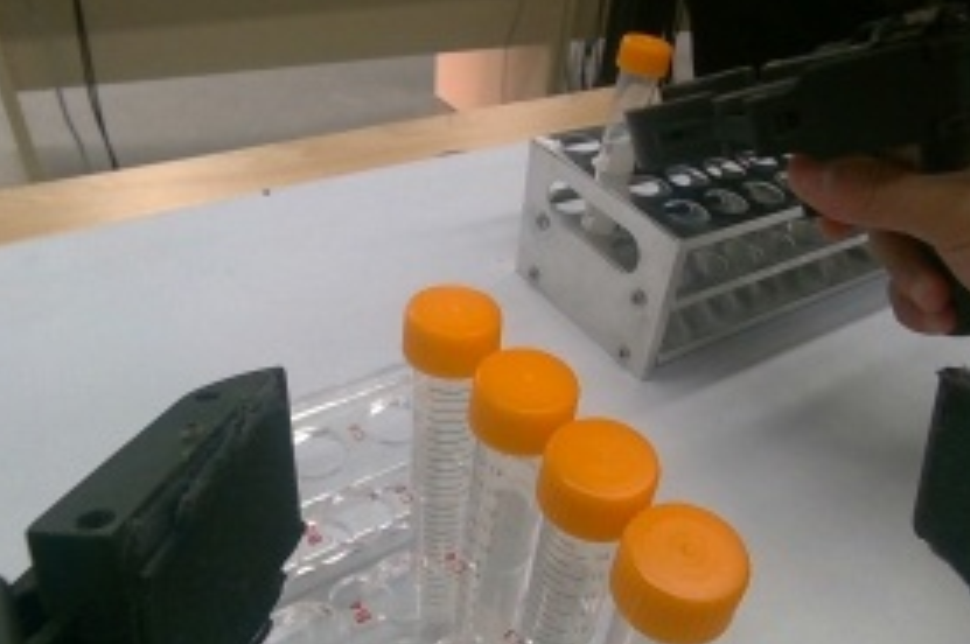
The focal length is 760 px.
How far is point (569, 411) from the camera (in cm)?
14.6
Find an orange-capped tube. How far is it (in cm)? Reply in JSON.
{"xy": [681, 568], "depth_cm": 11.7}
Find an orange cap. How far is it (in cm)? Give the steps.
Position in the image: (453, 316)
Endpoints: (404, 332), (499, 332)
Span in the image = 499 - 404 = 95 px
Real span: about 2.0 cm
Distance from the camera = focal length * real span / span in the image = 760 * 2.0 / 95 = 16.0 cm
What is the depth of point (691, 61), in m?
1.517
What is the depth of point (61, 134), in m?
1.404
